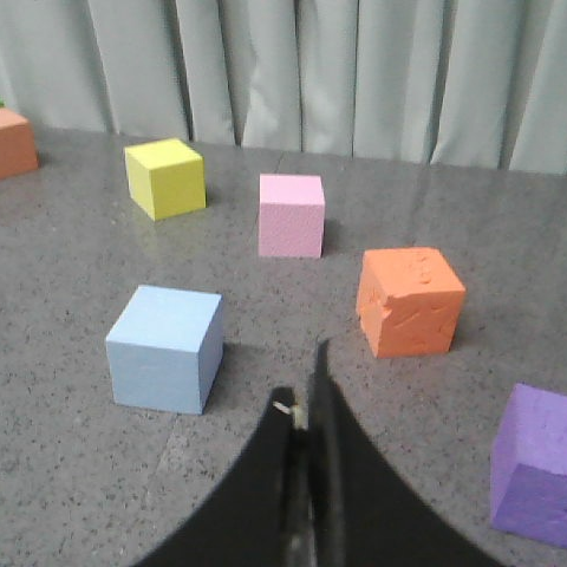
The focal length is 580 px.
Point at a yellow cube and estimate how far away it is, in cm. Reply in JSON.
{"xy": [165, 170], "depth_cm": 58.0}
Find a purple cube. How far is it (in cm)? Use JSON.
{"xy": [562, 469], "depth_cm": 29.6}
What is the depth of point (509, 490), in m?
0.310
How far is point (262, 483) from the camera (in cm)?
7.9
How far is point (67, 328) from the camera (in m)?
0.456
